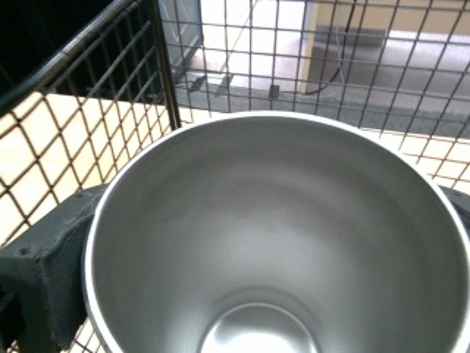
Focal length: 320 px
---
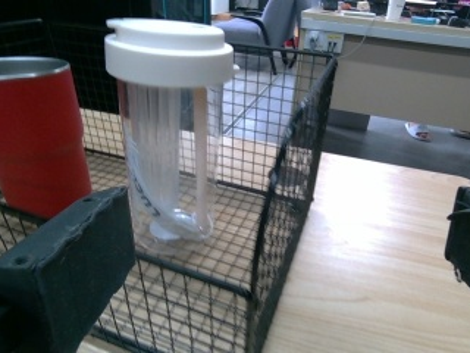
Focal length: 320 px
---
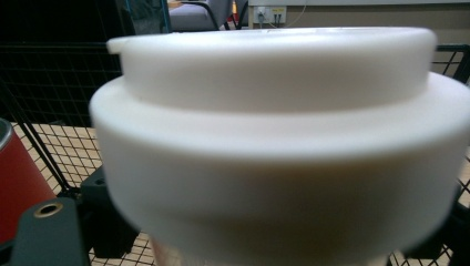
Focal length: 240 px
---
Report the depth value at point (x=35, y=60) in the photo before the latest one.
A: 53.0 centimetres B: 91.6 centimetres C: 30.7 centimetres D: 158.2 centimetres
C: 30.7 centimetres
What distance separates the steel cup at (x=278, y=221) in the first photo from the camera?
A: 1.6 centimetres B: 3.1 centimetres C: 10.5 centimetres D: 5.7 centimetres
C: 10.5 centimetres
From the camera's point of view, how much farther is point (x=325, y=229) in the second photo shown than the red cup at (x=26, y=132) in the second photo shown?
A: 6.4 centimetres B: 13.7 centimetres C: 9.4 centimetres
A: 6.4 centimetres
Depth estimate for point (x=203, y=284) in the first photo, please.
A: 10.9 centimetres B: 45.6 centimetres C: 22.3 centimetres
A: 10.9 centimetres
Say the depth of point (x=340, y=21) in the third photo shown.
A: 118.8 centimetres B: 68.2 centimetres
A: 118.8 centimetres
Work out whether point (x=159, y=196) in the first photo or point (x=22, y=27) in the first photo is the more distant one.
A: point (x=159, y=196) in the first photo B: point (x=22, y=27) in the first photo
B: point (x=22, y=27) in the first photo
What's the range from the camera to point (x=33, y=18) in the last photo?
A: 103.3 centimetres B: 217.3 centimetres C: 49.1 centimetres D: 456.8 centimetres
A: 103.3 centimetres
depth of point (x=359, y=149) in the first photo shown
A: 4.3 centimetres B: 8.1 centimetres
B: 8.1 centimetres
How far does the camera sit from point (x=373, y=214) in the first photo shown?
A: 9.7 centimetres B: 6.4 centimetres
A: 9.7 centimetres
